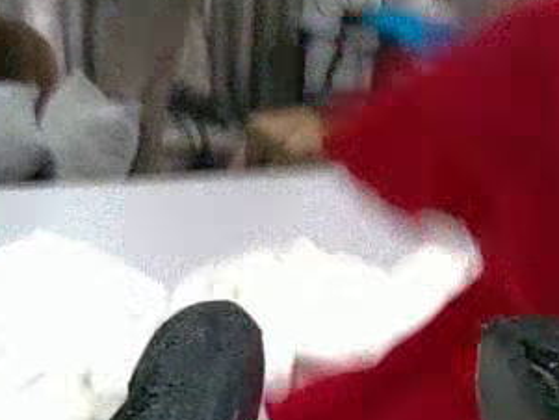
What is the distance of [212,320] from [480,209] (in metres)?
0.153

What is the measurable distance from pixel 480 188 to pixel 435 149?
0.018 meters

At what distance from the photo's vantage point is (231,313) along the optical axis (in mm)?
94

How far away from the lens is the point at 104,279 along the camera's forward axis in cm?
45.3

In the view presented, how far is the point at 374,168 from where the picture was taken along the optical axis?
249 millimetres

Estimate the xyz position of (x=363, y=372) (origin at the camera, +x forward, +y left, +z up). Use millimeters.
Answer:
(287, -33, -63)

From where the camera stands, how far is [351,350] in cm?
36.0

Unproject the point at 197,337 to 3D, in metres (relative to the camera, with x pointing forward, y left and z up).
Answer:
(0.086, 0.009, -0.015)

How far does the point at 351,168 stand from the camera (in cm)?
25.5

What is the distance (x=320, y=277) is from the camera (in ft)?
1.497

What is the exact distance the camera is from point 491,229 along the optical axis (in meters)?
0.227

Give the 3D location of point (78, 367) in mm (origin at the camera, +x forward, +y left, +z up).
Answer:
(369, 97, -77)

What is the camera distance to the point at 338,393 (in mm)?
289

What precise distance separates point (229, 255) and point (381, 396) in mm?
293

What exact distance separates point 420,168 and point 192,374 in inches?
6.74

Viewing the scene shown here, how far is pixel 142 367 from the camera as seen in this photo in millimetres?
80
